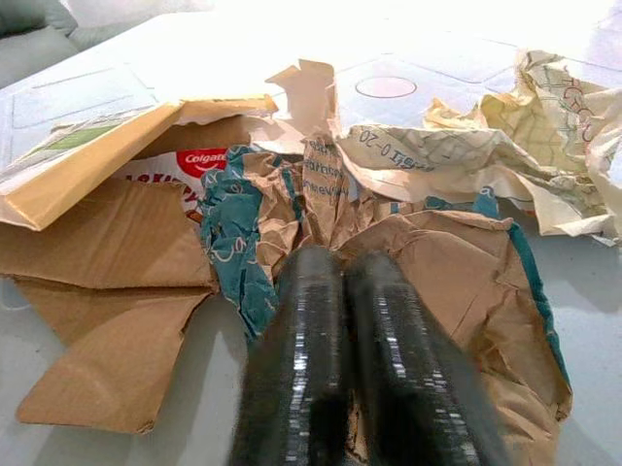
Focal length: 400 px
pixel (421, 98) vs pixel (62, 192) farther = pixel (421, 98)
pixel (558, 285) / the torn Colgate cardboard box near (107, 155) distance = 18 cm
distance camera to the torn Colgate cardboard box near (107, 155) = 16 cm
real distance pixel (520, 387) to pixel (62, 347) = 14 cm
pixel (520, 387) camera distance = 10 cm
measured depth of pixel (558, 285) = 14 cm
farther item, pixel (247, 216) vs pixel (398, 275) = pixel (247, 216)
